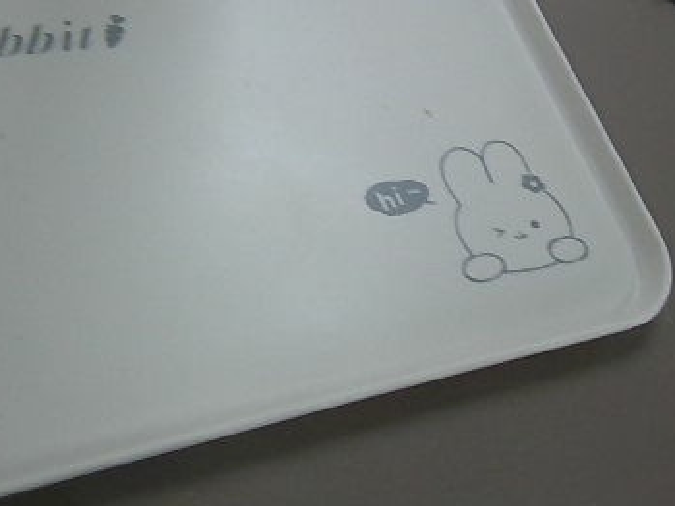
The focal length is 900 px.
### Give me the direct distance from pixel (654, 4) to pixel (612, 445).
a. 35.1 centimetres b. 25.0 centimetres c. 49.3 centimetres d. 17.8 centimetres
b.

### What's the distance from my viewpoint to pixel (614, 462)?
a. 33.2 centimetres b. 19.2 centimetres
a.

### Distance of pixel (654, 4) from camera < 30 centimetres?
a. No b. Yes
a.

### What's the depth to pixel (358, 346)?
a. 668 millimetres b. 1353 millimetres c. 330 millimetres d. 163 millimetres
c.

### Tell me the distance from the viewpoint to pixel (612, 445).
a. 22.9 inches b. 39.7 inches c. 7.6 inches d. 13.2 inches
d.

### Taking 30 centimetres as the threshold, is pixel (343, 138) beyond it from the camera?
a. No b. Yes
b.

